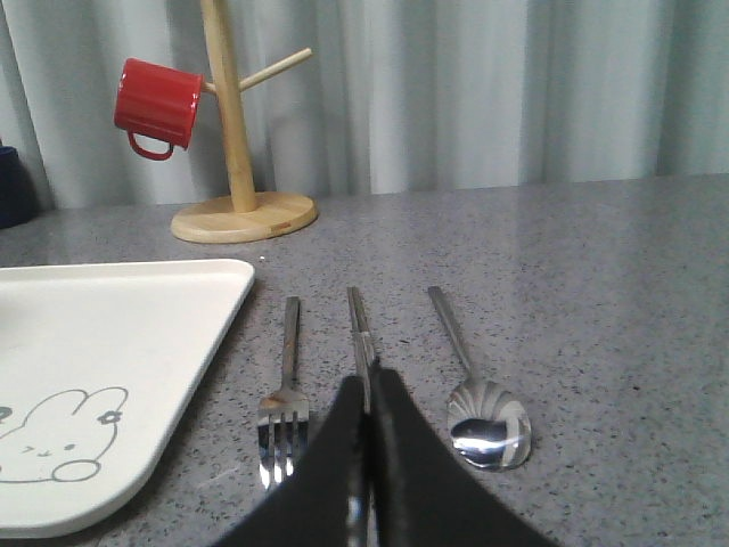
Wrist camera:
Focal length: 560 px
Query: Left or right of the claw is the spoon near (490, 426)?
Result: Right.
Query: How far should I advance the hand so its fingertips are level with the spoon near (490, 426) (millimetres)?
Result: Approximately 110 mm.
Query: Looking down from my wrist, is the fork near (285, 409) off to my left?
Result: Yep.
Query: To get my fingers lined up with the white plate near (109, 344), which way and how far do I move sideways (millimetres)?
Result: Left: 162 mm.
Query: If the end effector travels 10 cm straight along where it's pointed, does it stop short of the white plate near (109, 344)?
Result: Yep.
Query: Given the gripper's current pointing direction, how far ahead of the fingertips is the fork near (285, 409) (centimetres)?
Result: Approximately 11.8 cm.
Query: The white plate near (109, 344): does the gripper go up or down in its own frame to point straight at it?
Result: Down.
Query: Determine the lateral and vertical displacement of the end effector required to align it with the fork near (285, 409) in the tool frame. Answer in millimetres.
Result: Left: 38 mm, then down: 83 mm.
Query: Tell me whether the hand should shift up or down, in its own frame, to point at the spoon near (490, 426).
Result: Down.
